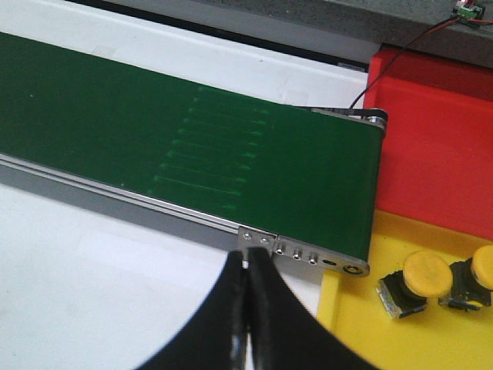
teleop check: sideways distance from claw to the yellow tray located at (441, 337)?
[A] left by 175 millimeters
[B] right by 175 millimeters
B
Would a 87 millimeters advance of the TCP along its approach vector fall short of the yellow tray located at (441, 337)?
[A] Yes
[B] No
A
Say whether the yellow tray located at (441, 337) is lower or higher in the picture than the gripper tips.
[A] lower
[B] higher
A
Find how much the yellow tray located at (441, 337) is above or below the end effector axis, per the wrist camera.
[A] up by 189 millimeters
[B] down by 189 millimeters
B
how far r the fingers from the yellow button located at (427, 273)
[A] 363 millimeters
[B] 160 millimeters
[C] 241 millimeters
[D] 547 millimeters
C
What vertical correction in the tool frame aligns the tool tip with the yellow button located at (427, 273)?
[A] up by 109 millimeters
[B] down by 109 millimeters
B
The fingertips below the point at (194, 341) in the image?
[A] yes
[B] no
B
